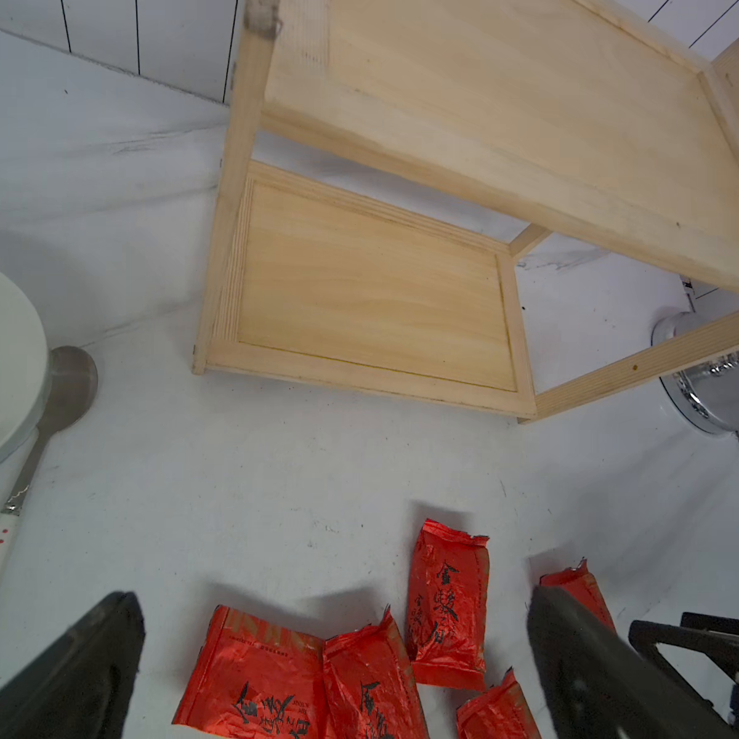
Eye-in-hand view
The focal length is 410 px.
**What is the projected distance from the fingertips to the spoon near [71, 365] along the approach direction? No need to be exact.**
16 centimeters

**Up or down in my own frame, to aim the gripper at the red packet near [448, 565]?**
down

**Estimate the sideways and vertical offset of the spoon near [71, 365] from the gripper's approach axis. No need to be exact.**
left by 15 centimeters, down by 2 centimeters

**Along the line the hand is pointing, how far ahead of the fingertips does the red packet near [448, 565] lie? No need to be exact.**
14 centimeters

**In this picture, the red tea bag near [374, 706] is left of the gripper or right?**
right

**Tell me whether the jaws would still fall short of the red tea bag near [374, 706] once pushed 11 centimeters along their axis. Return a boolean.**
false

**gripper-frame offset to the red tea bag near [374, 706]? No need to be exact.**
right by 3 centimeters, down by 18 centimeters, forward by 7 centimeters

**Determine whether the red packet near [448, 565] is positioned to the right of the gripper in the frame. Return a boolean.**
true

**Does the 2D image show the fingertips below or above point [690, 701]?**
above

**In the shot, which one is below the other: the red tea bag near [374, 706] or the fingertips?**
the red tea bag near [374, 706]

